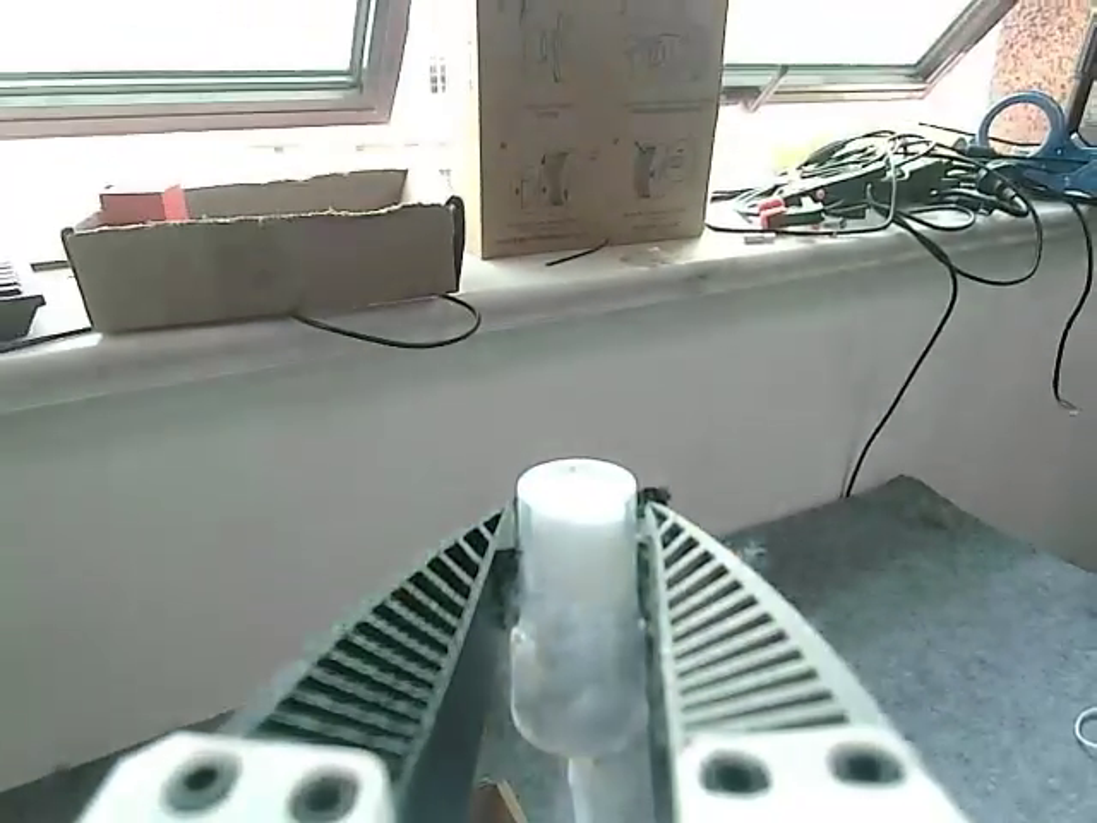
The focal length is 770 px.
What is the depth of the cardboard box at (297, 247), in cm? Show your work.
True span ≈ 17.4 cm
Edges: (74, 270), (451, 232)
Span in pixels = sqrt((451 - 74)^2 + (270 - 232)^2) = 379 px
Depth = focal length * true span / span in pixels = 770 * 17.4 / 379 = 35.4 cm
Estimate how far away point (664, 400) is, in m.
0.594
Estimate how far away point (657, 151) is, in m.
0.538
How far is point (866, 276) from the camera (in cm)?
64.4
